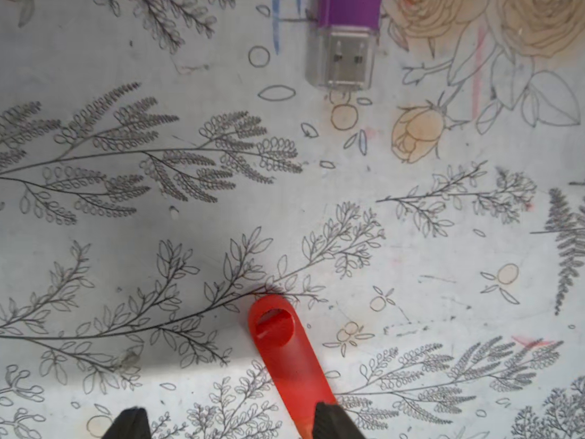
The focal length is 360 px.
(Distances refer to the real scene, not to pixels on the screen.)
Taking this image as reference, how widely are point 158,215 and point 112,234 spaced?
0.049 feet

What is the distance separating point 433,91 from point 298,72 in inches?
1.72

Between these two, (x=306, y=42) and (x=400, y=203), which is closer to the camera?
(x=306, y=42)

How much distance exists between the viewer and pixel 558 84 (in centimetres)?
13.4

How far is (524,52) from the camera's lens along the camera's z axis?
12.8 centimetres

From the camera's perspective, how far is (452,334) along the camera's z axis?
0.487 feet

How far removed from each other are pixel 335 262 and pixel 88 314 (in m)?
0.082

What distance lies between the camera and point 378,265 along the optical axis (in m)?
0.131

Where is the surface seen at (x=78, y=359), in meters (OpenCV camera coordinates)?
(-0.070, 0.043, 0.106)

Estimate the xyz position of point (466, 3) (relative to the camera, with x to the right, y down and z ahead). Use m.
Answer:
(0.050, -0.060, 0.118)

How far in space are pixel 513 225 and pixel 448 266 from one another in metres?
0.026

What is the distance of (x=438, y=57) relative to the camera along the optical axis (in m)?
0.119

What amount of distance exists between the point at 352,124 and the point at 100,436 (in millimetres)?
129

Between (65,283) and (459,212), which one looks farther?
(459,212)

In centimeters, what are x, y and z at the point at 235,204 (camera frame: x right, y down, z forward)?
(-1.8, -0.4, 11.0)

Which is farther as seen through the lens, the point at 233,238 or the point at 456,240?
the point at 456,240

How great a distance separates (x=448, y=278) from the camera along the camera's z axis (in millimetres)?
141

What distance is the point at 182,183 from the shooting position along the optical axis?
104mm

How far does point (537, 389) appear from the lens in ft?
0.554

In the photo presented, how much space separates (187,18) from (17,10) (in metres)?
0.044

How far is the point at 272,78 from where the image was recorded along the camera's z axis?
105 mm
